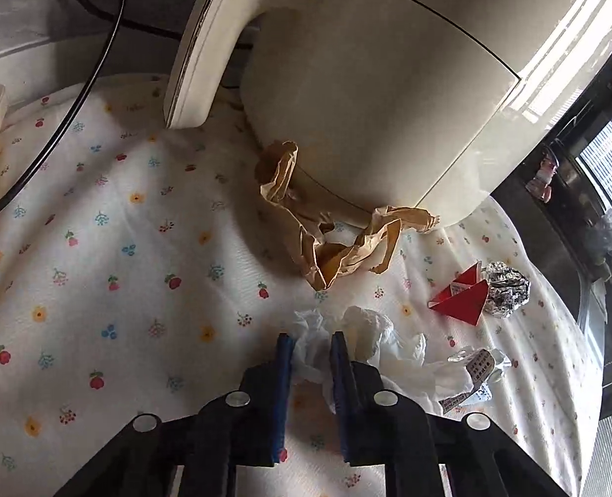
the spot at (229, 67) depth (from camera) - 233 mm
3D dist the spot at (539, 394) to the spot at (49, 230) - 354 mm
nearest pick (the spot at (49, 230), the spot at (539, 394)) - the spot at (49, 230)
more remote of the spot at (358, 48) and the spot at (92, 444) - the spot at (358, 48)
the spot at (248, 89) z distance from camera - 197 mm
